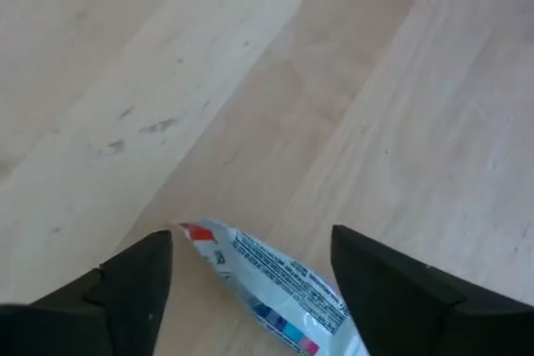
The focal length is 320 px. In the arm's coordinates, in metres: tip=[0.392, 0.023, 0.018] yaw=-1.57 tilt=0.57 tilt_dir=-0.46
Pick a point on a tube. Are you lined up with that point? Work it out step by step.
Tube: pixel (272, 286)
Going straight down, the gripper lands at: (235, 236)
Gap right in the image: about 0.012 m
Gap up in the image: about -0.019 m
Image right, in the arm's axes = (cos(yaw), sin(yaw)) = (cos(-1.57), sin(-1.57)) = (0.001, -1.000)
Image up, in the arm's axes = (-sin(yaw), cos(yaw)) = (1.000, 0.001)
Move = gap right * image right + gap up * image up = 0.012 * (0.001, -1.000) + (-0.019) * (1.000, 0.001) = (-0.019, -0.012) m
New position = tip + move = (0.392, 0.023) + (-0.019, -0.012) = (0.373, 0.011) m
Distance to move = sqrt((-0.019)^2 + (-0.012)^2) = 0.022 m
Lined up (within 0.02 m)? 0.022 >= 0.02, so no
